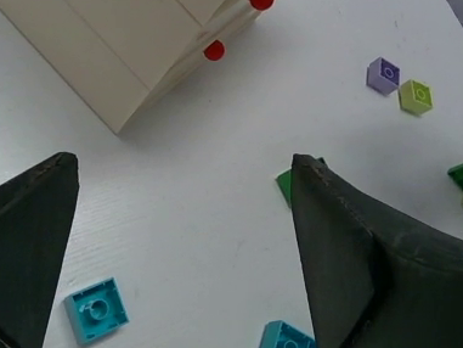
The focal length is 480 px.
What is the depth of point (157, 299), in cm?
35.6
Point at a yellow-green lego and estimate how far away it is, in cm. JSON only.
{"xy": [414, 94], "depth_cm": 58.3}
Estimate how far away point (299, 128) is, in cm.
49.8
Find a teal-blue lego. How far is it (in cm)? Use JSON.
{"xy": [95, 307], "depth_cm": 32.5}
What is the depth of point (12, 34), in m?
0.40
